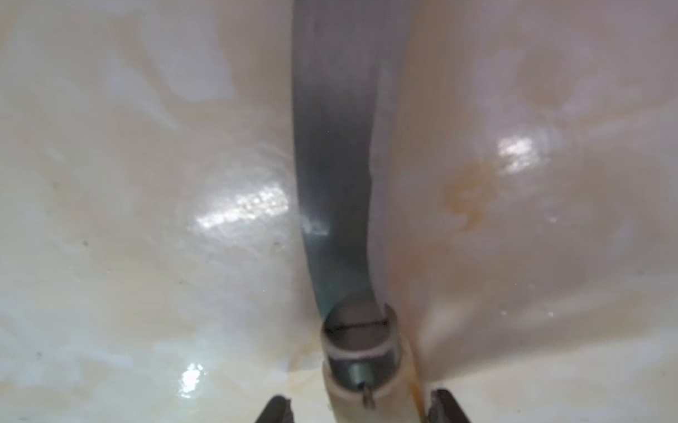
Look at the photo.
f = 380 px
> Along the viewing direction, how far away is the spot at pixel (212,212) (cm)? A rough figure will do.
8
> Along the viewing direction, how far away is the spot at pixel (8,243) (cm)? A rough figure will do.
10
> Along the viewing direction, how far away is the spot at pixel (445,25) (cm)? A rough figure will do.
6
> Along the viewing direction, how far away is the spot at pixel (626,296) (cm)? A rough figure will do.
8
